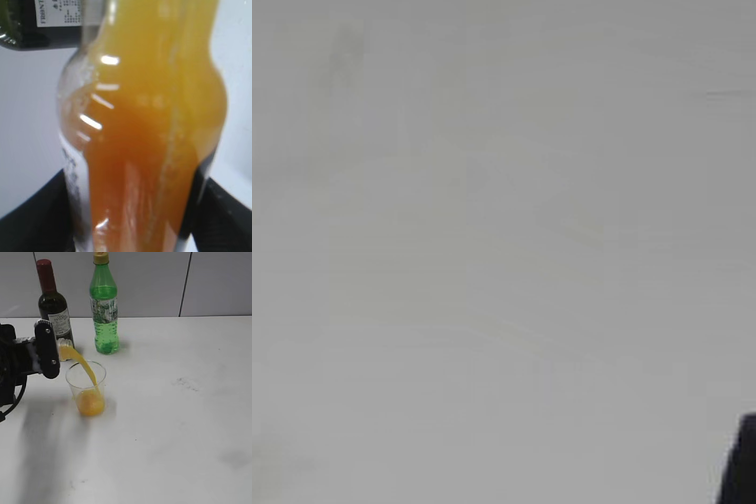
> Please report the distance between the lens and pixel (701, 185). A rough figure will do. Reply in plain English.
Approximately 441 mm.
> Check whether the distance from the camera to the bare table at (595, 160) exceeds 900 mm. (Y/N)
N.
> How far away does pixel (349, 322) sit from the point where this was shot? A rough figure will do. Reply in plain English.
Looks like 399 mm.
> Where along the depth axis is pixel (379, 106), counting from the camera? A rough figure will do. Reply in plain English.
The depth is 473 mm.
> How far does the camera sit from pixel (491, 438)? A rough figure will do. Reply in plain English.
It's 367 mm away.
